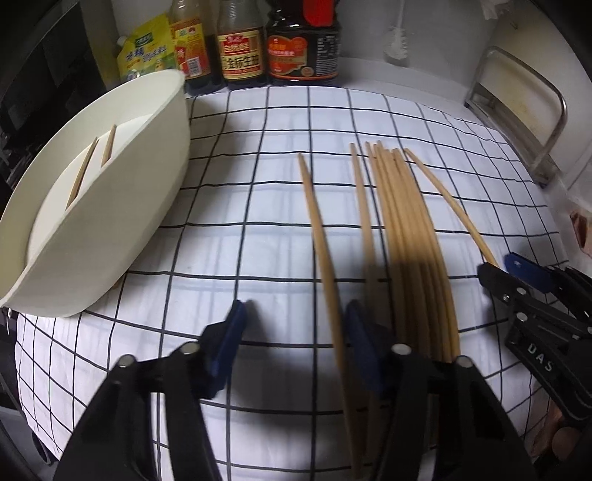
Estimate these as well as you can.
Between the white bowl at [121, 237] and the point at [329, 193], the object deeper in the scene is the point at [329, 193].
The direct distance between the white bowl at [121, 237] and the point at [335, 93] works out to 10.0 inches.
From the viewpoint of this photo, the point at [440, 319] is 4.6 inches away.
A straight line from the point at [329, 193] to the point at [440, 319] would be 4.7 inches long.
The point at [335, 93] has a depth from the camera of 8.5 inches.
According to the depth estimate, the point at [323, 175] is 6.9 inches from the camera.
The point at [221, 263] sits 5.5 inches from the camera.
